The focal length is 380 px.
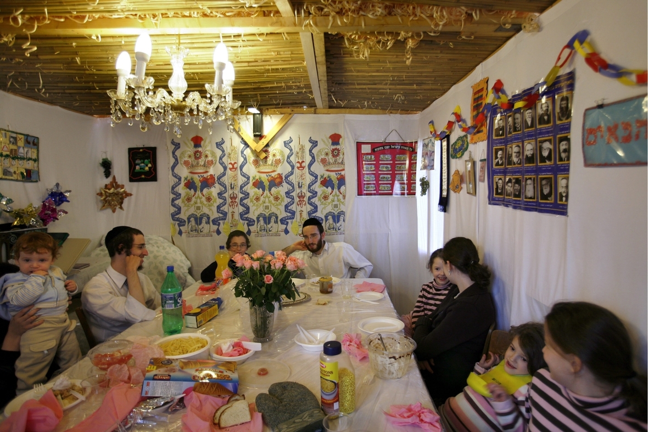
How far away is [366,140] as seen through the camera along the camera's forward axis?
14.0 ft

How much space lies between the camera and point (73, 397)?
4.38 ft

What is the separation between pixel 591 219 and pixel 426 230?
2450 mm

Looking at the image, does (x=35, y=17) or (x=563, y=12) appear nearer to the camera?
(x=563, y=12)

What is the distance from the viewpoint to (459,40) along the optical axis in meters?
2.20

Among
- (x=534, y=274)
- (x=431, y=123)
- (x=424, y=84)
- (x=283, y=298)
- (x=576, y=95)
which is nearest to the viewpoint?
(x=576, y=95)

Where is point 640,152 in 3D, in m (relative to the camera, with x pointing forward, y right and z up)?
(1.22, 1.02, 0.20)

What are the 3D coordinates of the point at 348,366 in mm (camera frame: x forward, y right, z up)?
(1315, 85, -525)

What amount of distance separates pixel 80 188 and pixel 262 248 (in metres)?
2.04

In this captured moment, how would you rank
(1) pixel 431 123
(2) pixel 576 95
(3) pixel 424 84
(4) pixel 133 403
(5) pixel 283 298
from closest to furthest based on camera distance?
1. (4) pixel 133 403
2. (2) pixel 576 95
3. (5) pixel 283 298
4. (3) pixel 424 84
5. (1) pixel 431 123

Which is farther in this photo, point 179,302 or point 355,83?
point 355,83

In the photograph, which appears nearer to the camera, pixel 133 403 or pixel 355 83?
pixel 133 403

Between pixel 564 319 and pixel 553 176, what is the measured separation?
29.4 inches

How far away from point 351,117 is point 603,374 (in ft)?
11.5

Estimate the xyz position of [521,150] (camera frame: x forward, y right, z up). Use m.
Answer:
(2.00, 1.05, 0.35)

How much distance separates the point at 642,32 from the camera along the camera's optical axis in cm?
122

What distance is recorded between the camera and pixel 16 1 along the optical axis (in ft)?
6.01

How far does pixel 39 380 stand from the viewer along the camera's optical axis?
1941 mm

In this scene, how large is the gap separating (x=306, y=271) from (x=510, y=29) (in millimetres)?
2672

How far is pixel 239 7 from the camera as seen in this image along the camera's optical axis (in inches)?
76.3

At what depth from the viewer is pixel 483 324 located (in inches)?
78.0

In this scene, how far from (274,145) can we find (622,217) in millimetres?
3454

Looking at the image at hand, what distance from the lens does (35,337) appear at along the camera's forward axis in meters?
1.96
